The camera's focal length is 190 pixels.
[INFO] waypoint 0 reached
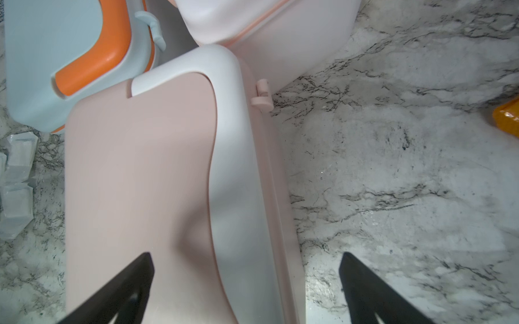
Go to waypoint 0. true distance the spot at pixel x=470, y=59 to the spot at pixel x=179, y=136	0.303 m
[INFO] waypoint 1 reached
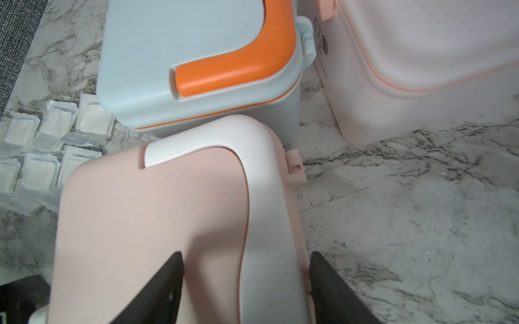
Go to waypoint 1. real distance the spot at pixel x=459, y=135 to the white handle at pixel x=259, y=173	0.234 m
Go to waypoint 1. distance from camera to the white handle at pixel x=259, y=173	0.093 m
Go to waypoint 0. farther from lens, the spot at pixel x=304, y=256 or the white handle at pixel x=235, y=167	the spot at pixel x=304, y=256
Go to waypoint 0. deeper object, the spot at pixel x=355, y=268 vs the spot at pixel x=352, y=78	the spot at pixel x=352, y=78
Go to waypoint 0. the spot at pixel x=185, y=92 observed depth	0.115 m
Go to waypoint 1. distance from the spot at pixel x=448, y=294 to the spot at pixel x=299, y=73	0.229 m
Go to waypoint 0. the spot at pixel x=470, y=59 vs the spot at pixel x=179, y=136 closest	the spot at pixel x=179, y=136
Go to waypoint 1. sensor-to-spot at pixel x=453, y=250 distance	0.193 m
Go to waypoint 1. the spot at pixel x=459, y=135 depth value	0.208 m
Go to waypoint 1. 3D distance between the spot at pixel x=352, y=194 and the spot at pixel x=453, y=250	0.092 m
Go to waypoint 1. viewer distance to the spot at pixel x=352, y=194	0.218 m
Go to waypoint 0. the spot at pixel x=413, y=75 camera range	0.227 m
